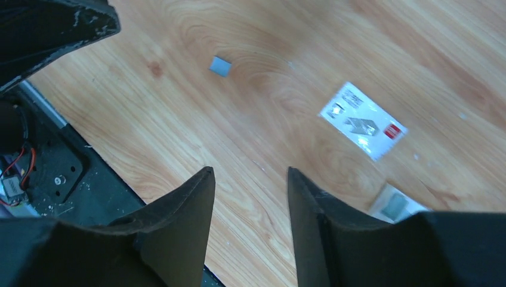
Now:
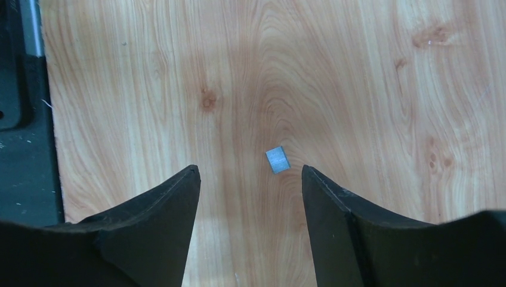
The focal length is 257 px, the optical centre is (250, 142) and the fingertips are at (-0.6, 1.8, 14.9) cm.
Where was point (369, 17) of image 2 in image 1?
out of view
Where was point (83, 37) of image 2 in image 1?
[74, 95]
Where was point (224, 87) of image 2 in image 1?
[157, 52]
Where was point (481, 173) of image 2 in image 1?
out of view
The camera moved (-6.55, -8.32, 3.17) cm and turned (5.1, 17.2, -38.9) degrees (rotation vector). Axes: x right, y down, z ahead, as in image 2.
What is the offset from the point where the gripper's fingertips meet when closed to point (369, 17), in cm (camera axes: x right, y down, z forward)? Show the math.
Same point in image 1: out of view, so can't triangulate
Depth by eye ~ 18.5 cm
Right of the camera ~ 8.7 cm
Down from the camera ~ -9.1 cm
From the fingertips = (right, down, depth) - fingertips = (8.7, -9.1, 18.5) - (-0.6, 1.8, 14.9) = (9.3, -10.9, 3.6) cm
Would the fingertips close on that exact spot? no
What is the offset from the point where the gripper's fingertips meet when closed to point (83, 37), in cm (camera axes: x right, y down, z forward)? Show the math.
Same point in image 1: (74, 95)
Lens distortion: small
Corrected for the turn = (74, 95) rotated by (-5.1, -17.2, 38.9) degrees = (31, -43)
Disparity in y = -43 - 37 = -80 px
Pixels from centre = -43 - 142 = -185 px
Depth = (focal length * move down - pixels from centre * move ahead) / disparity = (257 * (-8.32) - (-185) * 3.17) / (-80) = (-2138.24 - (-586.45)) / (-80) = -1551.79 / (-80) = 19.4 cm
Right of the camera ~ -12.8 cm
Down from the camera ~ -8.0 cm
From the fingertips = (right, down, depth) - fingertips = (-12.8, -8.0, 19.4) - (-0.6, 1.8, 14.9) = (-12.2, -9.8, 4.5) cm
Would the fingertips close on that exact spot? no
